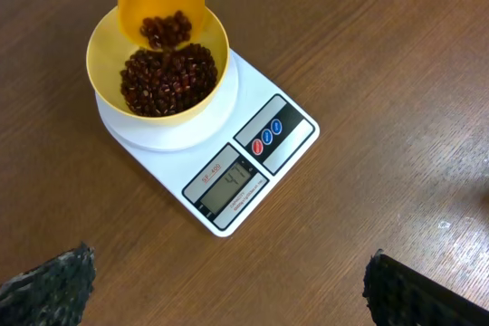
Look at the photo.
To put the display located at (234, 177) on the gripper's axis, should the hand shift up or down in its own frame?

down

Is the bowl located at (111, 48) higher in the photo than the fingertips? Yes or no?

Yes.

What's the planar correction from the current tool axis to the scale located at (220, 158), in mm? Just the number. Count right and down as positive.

(-13, 50)

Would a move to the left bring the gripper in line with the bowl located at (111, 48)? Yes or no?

Yes.

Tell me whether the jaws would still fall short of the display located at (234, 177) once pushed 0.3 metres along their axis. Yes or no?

No.

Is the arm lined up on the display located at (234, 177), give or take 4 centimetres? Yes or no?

No.

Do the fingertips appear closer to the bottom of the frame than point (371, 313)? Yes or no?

No.

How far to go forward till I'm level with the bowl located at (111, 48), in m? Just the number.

0.215

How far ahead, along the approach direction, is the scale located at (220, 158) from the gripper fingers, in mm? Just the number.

191

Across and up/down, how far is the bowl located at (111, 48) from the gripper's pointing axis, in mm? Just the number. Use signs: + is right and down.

(-111, -49)

